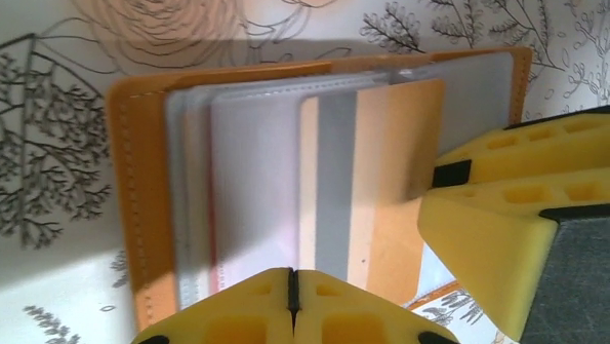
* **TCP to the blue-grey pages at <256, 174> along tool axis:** 19 mm
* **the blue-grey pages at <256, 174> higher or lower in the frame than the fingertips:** higher
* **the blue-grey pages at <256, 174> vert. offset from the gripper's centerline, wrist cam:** up: 20 mm
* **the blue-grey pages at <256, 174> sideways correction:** left: 9 mm
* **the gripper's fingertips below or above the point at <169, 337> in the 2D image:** above
